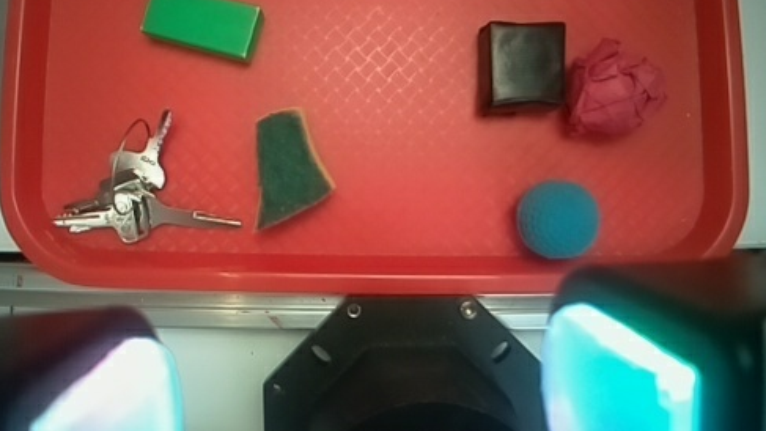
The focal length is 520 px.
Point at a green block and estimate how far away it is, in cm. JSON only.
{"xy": [205, 24], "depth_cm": 29.7}
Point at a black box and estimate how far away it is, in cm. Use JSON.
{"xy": [521, 66], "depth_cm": 28.8}
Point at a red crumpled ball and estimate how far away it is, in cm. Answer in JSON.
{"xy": [611, 87], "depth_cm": 28.0}
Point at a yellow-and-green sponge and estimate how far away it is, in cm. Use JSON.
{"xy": [291, 169], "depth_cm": 26.8}
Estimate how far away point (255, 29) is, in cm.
29.9
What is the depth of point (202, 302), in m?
0.29
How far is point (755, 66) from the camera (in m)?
0.32
